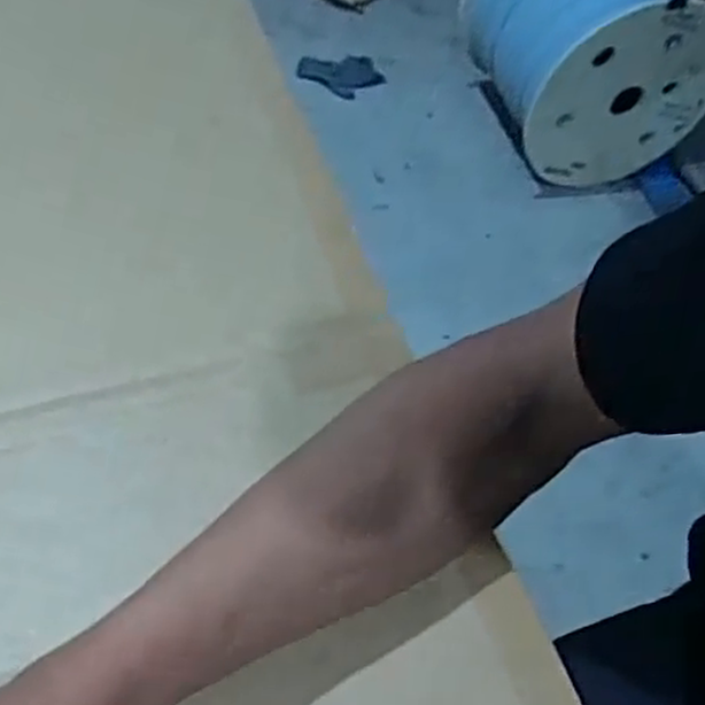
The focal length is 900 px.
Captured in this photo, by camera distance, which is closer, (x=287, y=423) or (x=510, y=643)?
(x=510, y=643)

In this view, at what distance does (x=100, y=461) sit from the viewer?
44.0 cm

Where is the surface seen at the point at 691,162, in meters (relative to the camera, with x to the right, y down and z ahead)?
(0.600, -0.331, 1.714)

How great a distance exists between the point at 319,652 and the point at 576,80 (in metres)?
1.306

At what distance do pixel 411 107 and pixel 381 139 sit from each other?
11.5cm

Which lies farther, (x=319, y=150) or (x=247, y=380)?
(x=319, y=150)

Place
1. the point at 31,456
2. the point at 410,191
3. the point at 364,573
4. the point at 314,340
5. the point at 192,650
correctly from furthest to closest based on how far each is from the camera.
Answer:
the point at 410,191, the point at 314,340, the point at 31,456, the point at 364,573, the point at 192,650

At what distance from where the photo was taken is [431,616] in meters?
0.400

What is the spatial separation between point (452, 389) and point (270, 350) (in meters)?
0.126

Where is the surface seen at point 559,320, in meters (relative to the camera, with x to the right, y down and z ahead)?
(0.086, -0.012, 0.390)

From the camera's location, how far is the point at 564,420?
0.384 meters

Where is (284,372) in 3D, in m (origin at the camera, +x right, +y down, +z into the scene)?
(-0.036, 0.011, 0.473)

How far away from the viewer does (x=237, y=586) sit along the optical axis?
0.333 metres

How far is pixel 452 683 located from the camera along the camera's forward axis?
0.378 metres

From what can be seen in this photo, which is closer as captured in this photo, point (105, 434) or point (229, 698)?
point (229, 698)

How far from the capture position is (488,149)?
1.691m

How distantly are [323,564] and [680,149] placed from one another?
1.516m

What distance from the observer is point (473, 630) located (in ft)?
1.283

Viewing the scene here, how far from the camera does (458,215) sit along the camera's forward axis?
1618mm

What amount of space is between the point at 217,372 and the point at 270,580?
0.160m

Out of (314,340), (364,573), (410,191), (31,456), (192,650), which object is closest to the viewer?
(192,650)

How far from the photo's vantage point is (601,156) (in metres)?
1.636

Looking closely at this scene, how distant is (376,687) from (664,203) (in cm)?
150.0
